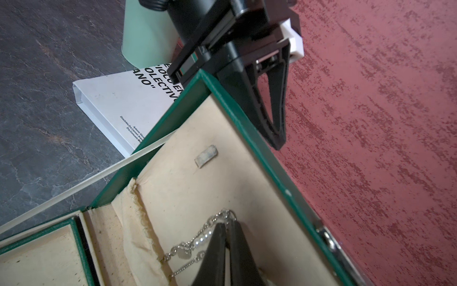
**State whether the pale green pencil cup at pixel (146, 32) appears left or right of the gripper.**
left

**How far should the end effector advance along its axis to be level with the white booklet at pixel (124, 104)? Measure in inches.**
about 6.9 inches

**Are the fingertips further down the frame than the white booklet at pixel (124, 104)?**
yes

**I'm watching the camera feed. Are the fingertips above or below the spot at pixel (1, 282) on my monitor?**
above

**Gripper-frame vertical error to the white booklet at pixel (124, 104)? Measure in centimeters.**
2.5 centimeters up

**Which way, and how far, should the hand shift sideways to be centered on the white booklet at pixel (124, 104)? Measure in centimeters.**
15.5 centimeters left

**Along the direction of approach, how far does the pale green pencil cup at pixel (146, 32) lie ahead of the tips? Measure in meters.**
about 0.289 meters

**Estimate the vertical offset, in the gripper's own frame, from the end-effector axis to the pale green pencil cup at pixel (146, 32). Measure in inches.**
4.8 inches up

